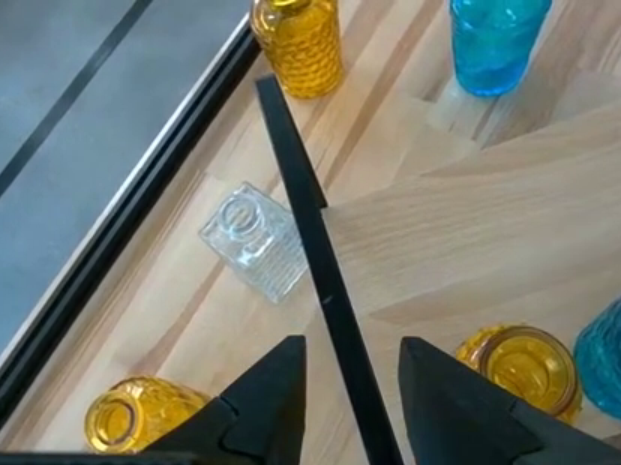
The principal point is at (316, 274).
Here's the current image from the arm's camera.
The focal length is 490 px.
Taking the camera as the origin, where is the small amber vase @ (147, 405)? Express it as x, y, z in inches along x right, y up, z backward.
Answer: [-3.9, -3.0, -11.2]
